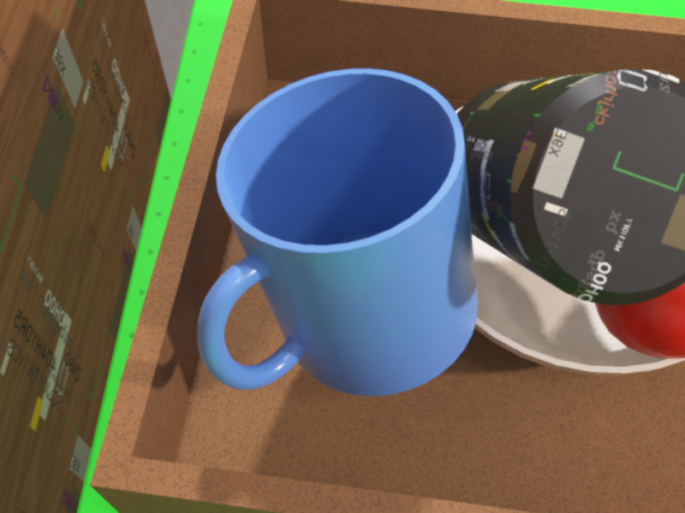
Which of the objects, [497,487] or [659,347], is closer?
[659,347]

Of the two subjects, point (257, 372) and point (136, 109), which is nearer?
point (257, 372)

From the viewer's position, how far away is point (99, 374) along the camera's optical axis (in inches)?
31.36

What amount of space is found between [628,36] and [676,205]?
20.9 centimetres

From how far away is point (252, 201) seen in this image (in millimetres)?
325

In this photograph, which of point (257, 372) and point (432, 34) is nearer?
point (257, 372)

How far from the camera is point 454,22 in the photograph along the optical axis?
456 millimetres

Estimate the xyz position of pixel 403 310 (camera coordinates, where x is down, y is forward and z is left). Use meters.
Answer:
(0.020, 0.295, -0.023)

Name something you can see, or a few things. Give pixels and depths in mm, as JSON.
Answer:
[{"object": "jar", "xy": [582, 180], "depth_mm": 269}]

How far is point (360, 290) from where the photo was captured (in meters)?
0.279

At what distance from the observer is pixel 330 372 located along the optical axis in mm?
335

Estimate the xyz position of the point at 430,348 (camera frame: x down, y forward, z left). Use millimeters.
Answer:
(38, 324, -36)

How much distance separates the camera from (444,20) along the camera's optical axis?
1.493 feet

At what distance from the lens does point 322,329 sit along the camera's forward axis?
305mm

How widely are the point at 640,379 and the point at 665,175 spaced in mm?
176

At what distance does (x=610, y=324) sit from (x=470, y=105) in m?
0.119

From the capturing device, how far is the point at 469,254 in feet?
1.037

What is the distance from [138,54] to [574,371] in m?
0.656
